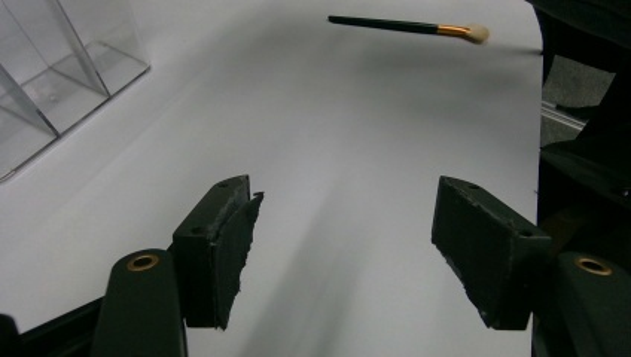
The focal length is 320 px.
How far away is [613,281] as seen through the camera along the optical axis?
60 mm

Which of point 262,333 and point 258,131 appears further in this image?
point 258,131

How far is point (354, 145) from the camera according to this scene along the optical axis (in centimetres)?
23.0

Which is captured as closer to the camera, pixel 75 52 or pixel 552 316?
pixel 552 316

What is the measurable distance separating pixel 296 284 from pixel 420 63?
0.23 metres

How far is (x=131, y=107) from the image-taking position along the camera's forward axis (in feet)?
0.73

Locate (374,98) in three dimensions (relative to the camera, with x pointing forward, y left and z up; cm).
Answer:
(25.8, -4.7, 6.4)

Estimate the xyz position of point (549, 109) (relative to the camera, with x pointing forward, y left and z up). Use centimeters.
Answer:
(129.4, -94.6, 28.1)

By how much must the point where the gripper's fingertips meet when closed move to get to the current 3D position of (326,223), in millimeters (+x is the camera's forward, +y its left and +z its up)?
(81, 3, -20)

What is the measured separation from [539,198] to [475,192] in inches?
12.10

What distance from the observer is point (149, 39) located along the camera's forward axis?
264 millimetres

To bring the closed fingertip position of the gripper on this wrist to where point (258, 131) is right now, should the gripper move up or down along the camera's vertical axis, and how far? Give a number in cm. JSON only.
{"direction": "up", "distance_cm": 4.0}

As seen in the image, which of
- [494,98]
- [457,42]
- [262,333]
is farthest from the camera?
[457,42]

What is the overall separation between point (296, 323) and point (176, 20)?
26.9cm

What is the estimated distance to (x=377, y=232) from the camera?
0.642 ft

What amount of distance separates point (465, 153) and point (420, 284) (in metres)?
0.11

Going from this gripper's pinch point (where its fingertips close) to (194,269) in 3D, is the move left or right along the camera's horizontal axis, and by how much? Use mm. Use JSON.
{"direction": "left", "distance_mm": 35}

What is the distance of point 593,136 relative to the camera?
1.324 feet

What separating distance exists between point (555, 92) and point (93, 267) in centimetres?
171.1

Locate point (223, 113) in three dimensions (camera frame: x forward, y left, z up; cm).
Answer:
(23.1, 6.6, 4.6)

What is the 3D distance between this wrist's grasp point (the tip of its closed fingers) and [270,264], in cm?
8.2

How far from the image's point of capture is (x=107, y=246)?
17.1 cm

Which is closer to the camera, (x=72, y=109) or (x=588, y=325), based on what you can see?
(x=588, y=325)

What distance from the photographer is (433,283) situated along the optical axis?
0.18 m

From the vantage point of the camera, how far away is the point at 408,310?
17.3 centimetres

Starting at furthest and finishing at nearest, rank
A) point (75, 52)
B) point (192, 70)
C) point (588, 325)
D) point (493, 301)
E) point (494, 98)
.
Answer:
1. point (494, 98)
2. point (192, 70)
3. point (75, 52)
4. point (493, 301)
5. point (588, 325)

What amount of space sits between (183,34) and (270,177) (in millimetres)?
160
